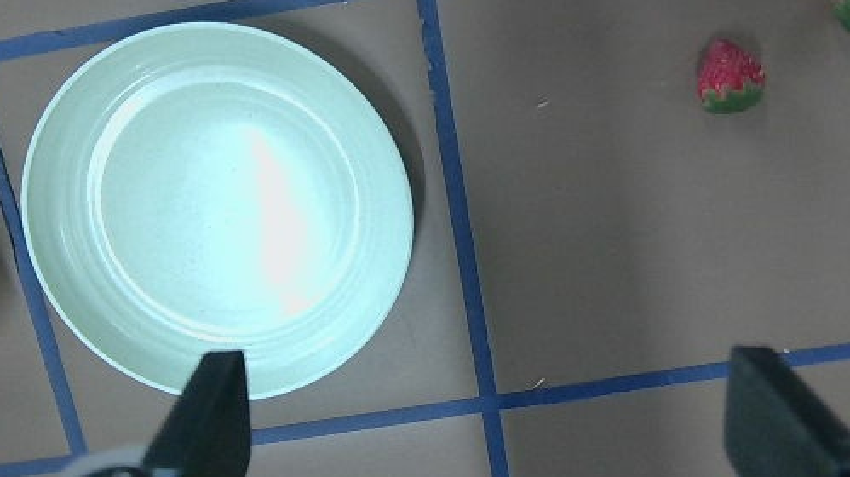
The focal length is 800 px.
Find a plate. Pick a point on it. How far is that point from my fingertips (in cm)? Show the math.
Where the fingertips would meet: pixel (486, 364), depth ≈ 15.9 cm
Plate: pixel (217, 195), depth ≈ 42.0 cm
Forward = object depth - fingertip depth = 42.0 - 15.9 = 26.1 cm
Right of the fingertips ≈ -12.3 cm
Down from the fingertips ≈ -2.6 cm
Straight-line distance = √(forward² + right² + down²) = √(26.1² + (-12.3)² + (-2.6)²) = 29.0 cm
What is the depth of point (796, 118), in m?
0.41
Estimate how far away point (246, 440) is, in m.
0.14
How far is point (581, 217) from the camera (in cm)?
42.6
